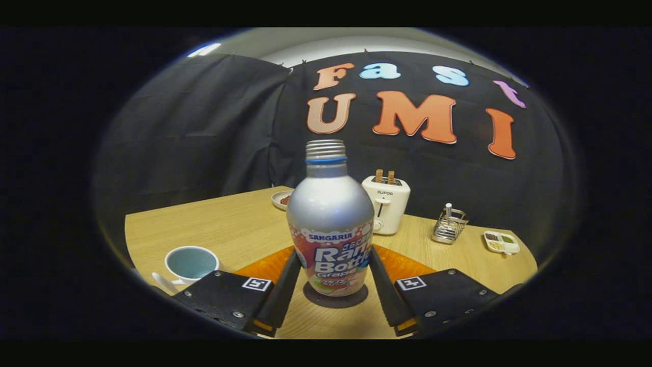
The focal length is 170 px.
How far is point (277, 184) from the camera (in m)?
0.928
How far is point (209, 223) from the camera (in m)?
0.377
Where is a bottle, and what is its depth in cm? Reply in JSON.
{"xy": [329, 205], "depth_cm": 9.8}
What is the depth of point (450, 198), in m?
0.605
